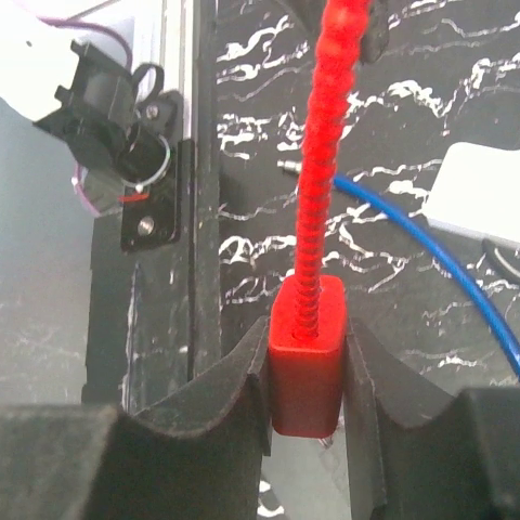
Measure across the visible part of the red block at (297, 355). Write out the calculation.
Actual span: about 1.7 cm
Edges: (268, 353), (341, 358)
Span in pixels = sqrt((341 - 268)^2 + (358 - 353)^2) = 73 px
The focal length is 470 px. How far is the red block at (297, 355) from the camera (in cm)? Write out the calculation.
Depth = focal length * actual span / span in pixels = 470 * 1.7 / 73 = 10.9 cm
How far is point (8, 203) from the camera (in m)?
0.596
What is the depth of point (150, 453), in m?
0.043
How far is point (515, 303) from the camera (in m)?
0.355
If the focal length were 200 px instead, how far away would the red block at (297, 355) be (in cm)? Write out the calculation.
Depth = focal length * actual span / span in pixels = 200 * 1.7 / 73 = 4.7 cm
